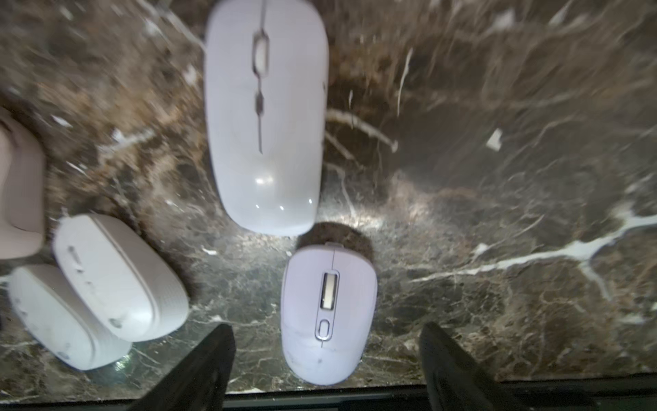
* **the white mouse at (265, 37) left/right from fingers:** Left: 2.7 cm
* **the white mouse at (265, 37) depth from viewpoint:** 9.6 cm
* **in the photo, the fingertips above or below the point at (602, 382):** Above
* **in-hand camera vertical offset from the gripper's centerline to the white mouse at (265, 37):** Up: 10.3 cm
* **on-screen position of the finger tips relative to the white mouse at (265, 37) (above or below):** Below
